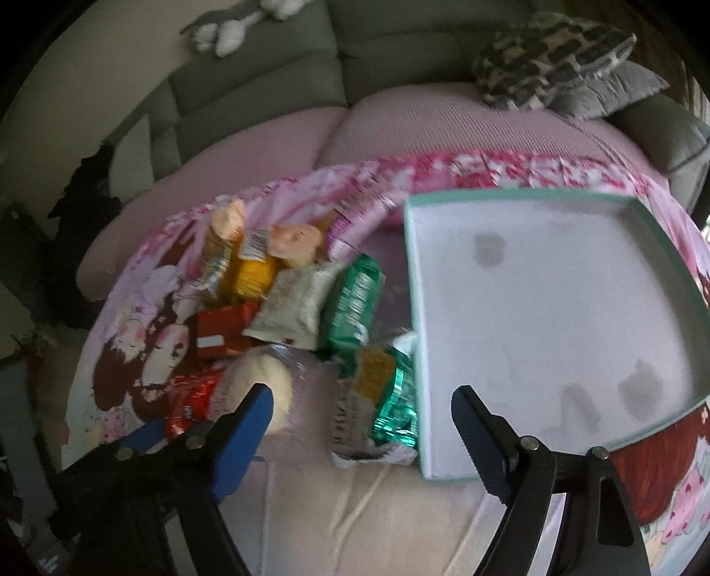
Prompt: Edge to edge, how wide is the green packet at (x=351, y=305)? Reply in plain English.
Response: A gripper closing on the green packet at (x=351, y=305) needs an opening of about 34 mm.

Prompt: How far is the tray at (x=560, y=302) from the green packet at (x=351, y=305)? Reply in plain English.
Response: Between the tray at (x=560, y=302) and the green packet at (x=351, y=305), the distance is 163 mm.

Prompt: How far away from the viewer does the tray sit? Reply in plain English.
Response: The depth of the tray is 171 mm.

